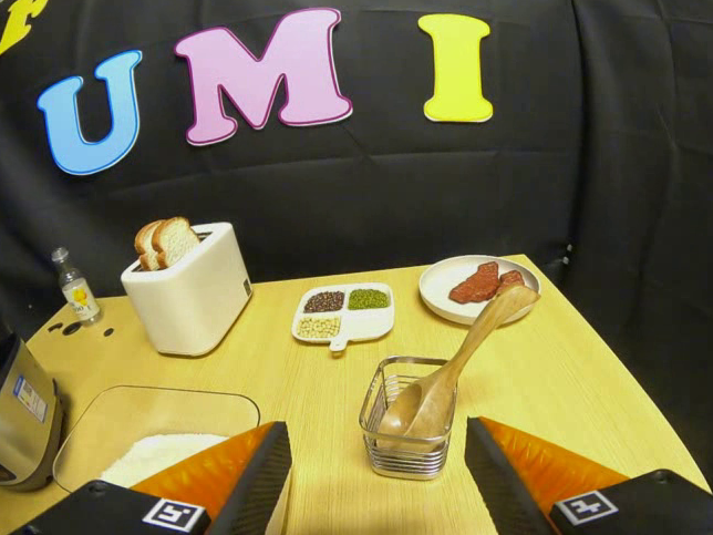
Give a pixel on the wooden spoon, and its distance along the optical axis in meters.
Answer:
(476, 335), 0.259 meters

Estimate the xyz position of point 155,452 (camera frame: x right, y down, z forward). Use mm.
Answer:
(-222, 226, 292)

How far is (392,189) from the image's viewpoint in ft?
2.469

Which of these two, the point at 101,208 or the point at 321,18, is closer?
the point at 321,18

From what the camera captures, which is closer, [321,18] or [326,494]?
[326,494]

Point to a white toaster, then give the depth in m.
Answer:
[192,290], 0.470 m

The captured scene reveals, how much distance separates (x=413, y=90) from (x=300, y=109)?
9.47 inches

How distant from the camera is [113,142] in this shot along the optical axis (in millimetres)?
613

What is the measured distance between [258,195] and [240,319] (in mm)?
303

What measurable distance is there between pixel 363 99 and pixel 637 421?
0.770 m

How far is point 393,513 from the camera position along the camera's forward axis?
0.244m

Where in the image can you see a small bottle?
(74, 286)

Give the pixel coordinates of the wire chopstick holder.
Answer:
(406, 445)

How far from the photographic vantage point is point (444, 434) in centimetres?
24.2

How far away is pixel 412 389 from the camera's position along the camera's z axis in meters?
0.301

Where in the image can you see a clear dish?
(150, 412)

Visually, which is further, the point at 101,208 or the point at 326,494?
the point at 101,208

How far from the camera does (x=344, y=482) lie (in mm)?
285

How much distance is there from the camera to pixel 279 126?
66.3 centimetres

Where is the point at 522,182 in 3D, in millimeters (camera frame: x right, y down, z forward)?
(401, -237, 780)

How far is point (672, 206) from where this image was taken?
54.8cm

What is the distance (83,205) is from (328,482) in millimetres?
837
